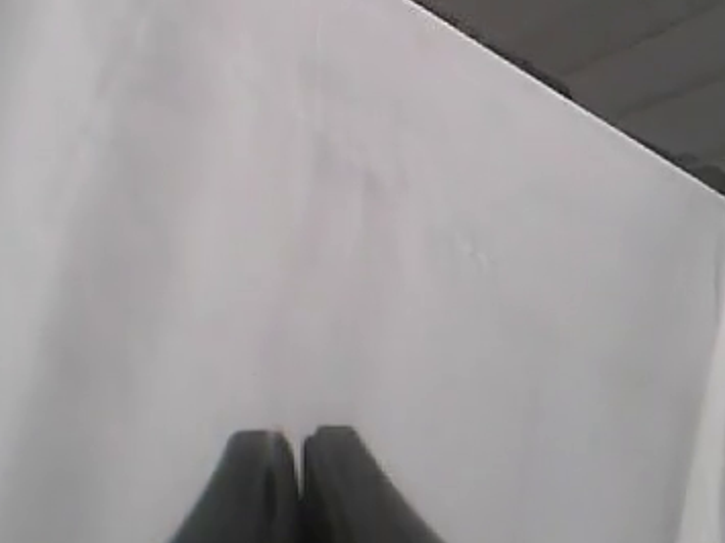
Q: Can you tell me which is farther away, the point at (638,299) or the point at (313,374)?
1. the point at (313,374) 2. the point at (638,299)
A: 2
Q: I'm trying to tell which is farther from the camera, the point at (683,264) or the point at (127,188).
1. the point at (683,264) 2. the point at (127,188)
A: 1
Q: Does the camera see the point at (617,390) at a greater distance than the point at (223,158)?
1. Yes 2. No
A: 1
Q: Estimate how far the point at (638,299) lies from the point at (313,374) in the physical scene.
1. 531 millimetres 2. 242 millimetres 3. 786 millimetres 4. 359 millimetres
A: 2
Q: At what distance from the camera does the point at (501,341) appear?
1. 1293 millimetres 2. 594 millimetres
A: 2
